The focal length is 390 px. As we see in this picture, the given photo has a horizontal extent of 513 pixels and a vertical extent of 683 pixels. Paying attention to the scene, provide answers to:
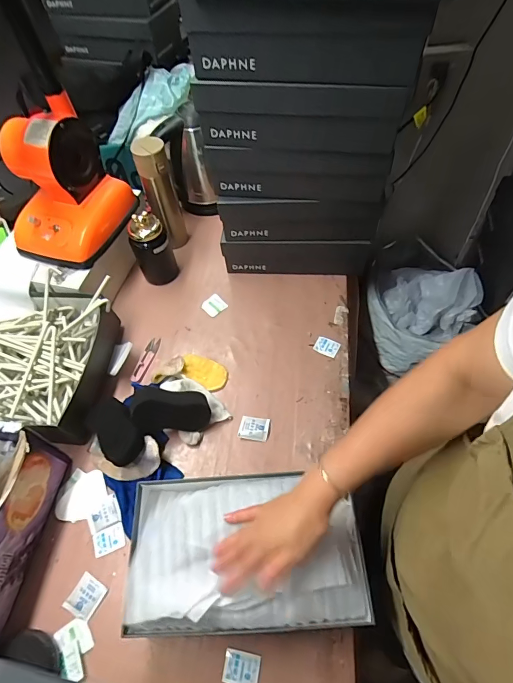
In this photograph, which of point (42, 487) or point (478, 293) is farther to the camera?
point (478, 293)

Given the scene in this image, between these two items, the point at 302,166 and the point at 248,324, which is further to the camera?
the point at 248,324

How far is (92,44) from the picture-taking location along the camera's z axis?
1.017 meters

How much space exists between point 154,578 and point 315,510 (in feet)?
0.689

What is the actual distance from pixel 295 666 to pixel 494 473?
42.3cm

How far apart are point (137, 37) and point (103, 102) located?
20.2cm

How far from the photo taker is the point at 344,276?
831 mm

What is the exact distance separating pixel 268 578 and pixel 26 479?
36.8 centimetres

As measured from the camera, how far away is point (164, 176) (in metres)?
0.775

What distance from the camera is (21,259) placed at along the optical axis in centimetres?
74.9

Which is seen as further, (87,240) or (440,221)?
(440,221)

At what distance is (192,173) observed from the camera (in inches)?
36.12

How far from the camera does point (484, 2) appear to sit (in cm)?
62.2

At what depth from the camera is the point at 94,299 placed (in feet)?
2.284

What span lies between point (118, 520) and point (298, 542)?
12.63 inches

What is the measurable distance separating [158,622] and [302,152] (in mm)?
656

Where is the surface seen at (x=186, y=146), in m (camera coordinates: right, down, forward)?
(-0.154, -0.429, 0.853)

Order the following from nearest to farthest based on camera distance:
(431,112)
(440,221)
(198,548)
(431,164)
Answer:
(198,548) → (431,112) → (431,164) → (440,221)

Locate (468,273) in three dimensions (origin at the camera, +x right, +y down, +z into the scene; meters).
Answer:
(0.431, -0.137, 0.787)

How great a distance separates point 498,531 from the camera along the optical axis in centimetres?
24.7

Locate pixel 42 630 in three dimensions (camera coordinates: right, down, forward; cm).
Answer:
(-29.3, 39.8, 53.2)

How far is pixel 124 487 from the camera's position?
0.619m

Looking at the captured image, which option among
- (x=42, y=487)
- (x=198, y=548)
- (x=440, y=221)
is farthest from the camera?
(x=440, y=221)
